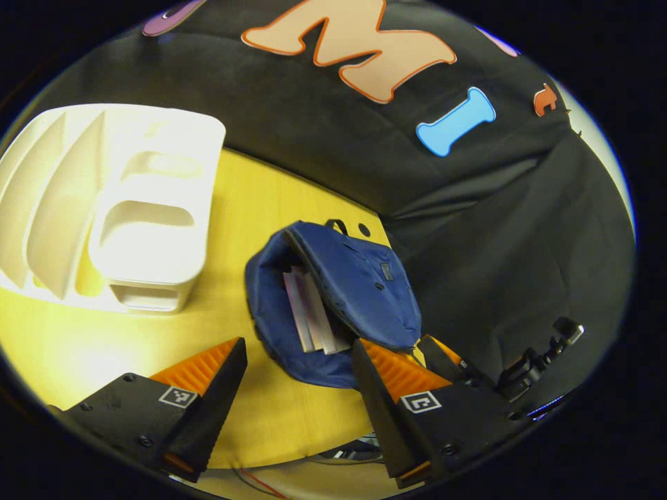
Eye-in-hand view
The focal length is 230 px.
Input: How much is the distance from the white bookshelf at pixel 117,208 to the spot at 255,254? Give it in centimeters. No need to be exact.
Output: Close to 23 cm.
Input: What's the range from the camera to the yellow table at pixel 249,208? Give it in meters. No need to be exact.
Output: Depth: 0.41 m.
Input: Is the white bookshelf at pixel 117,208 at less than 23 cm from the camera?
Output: yes
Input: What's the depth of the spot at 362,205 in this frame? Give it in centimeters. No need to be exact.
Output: 74 cm from the camera.
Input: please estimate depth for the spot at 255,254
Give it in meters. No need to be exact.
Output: The camera is 0.33 m from the spot at 255,254.
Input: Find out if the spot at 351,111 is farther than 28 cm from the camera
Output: yes
